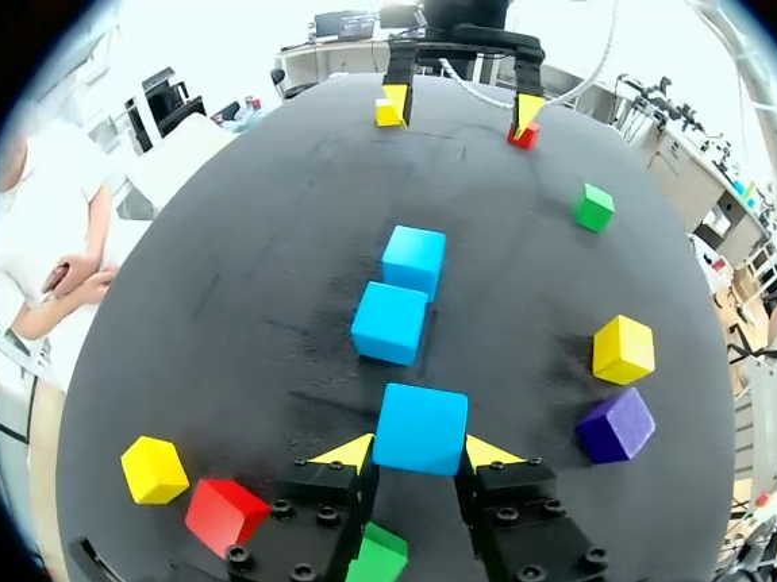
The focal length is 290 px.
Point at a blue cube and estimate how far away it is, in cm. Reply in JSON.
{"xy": [422, 421], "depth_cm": 9.5}
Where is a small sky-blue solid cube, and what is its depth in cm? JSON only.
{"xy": [389, 318], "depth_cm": 13.3}
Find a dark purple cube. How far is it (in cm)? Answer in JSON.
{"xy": [614, 431], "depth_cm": 11.0}
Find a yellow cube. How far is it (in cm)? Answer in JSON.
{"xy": [623, 358], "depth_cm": 12.8}
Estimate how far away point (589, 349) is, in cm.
16.3
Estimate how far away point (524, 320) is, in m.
0.170
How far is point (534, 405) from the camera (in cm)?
14.6
